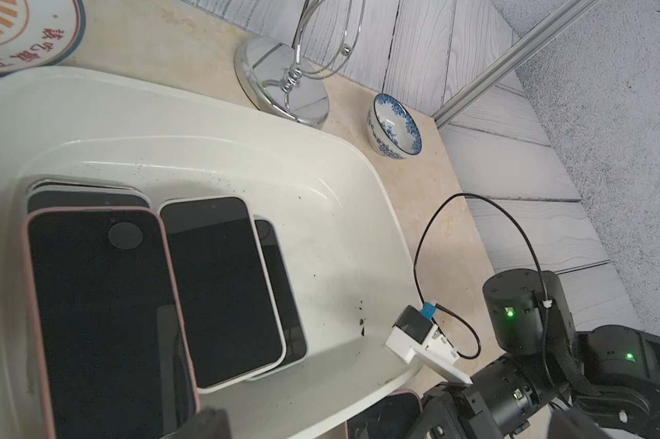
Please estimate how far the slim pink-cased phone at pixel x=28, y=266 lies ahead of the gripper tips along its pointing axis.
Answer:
99 mm
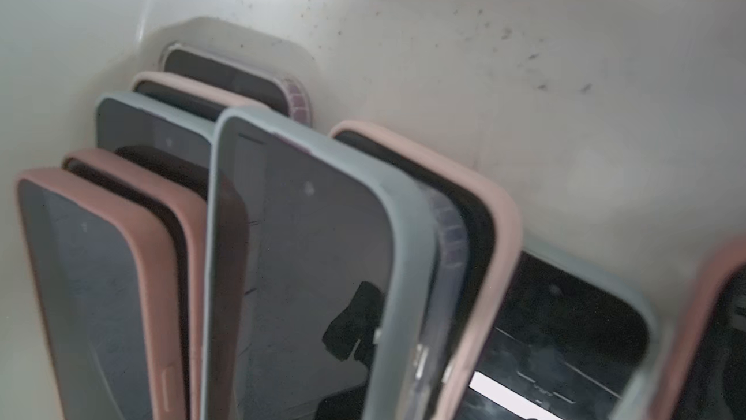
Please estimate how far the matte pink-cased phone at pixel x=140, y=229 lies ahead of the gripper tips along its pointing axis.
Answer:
31 mm
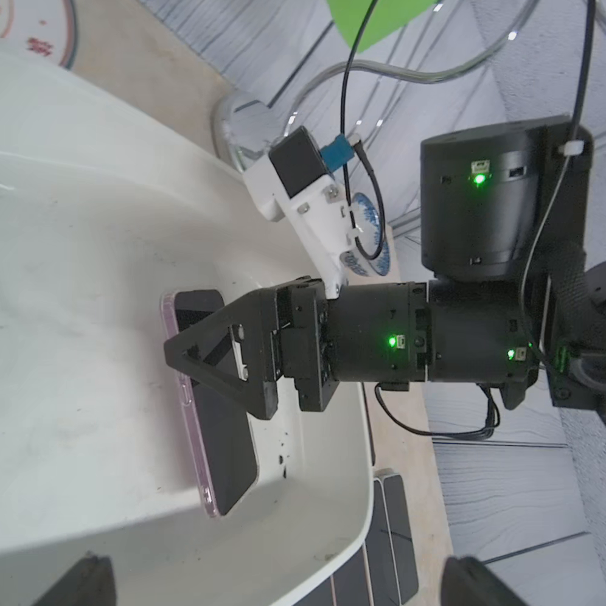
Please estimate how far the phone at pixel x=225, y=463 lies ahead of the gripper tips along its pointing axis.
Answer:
157 mm
